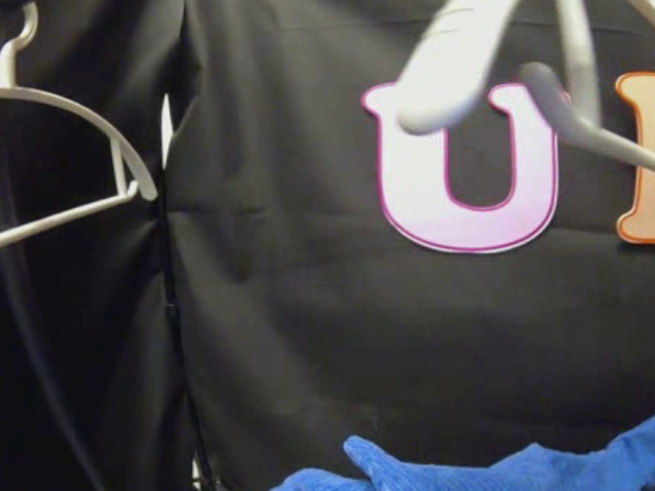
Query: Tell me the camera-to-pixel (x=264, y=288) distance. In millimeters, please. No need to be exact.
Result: 702 millimetres.
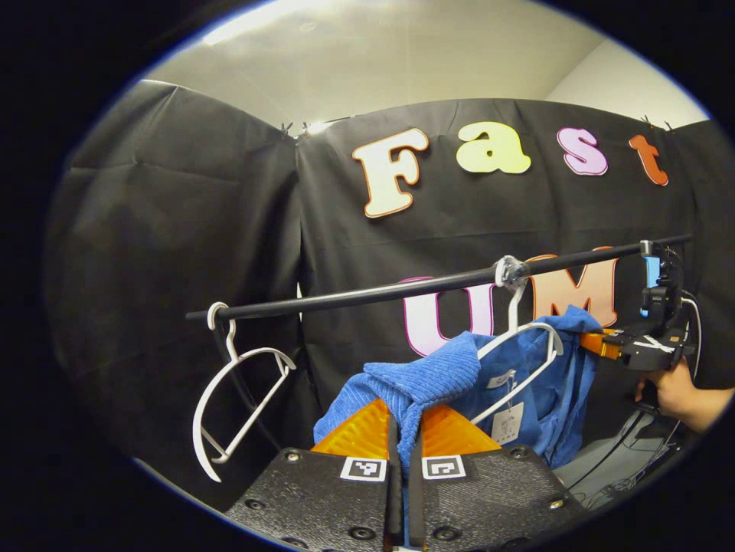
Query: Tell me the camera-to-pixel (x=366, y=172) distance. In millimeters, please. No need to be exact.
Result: 715 millimetres.
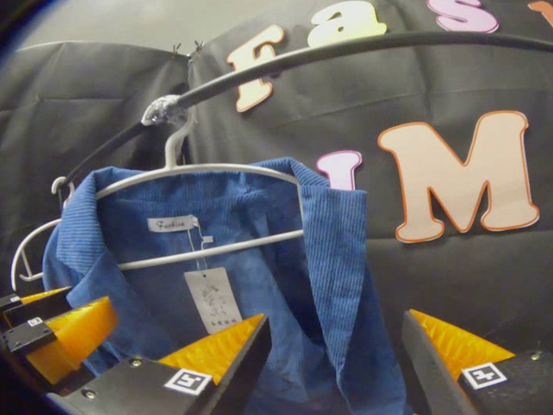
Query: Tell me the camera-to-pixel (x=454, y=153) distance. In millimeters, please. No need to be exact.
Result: 420 millimetres.
